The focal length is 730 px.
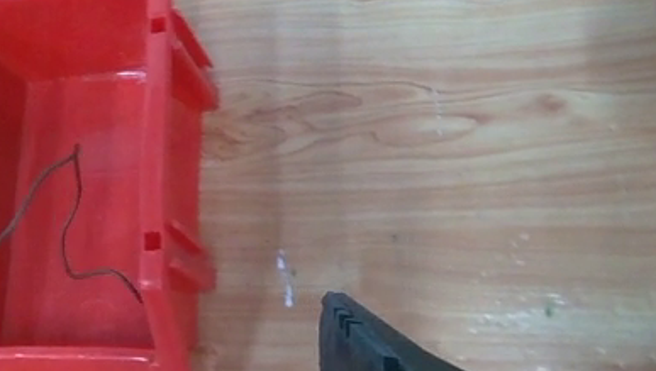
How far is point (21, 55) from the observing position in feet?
1.13

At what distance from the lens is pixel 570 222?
0.32m

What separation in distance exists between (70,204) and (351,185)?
139 mm

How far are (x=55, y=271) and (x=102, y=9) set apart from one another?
5.04 inches

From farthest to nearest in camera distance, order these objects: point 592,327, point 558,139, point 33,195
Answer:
point 33,195, point 558,139, point 592,327

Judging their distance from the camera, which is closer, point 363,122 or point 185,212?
point 185,212

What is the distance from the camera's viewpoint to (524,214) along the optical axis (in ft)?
1.06

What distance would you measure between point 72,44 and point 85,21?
0.076 feet

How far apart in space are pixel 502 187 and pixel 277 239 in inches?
3.87

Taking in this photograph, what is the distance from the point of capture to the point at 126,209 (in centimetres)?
34.6

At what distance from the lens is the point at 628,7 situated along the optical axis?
0.34 metres

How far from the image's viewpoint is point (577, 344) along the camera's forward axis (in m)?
0.30

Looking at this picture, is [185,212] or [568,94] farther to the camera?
[568,94]

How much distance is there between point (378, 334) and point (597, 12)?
0.876ft

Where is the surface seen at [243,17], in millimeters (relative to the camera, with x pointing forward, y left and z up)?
(372, 44, 85)

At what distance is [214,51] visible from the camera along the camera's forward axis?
1.208ft

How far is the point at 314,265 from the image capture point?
12.87 inches

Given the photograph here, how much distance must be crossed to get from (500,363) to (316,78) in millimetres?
151

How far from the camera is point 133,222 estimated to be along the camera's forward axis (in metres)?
0.34

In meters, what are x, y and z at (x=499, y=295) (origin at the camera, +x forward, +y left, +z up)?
(0.313, -0.067, -0.045)

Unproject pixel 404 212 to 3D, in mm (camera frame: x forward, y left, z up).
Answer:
(329, -31, -12)

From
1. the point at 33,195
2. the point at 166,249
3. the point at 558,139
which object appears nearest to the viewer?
the point at 166,249
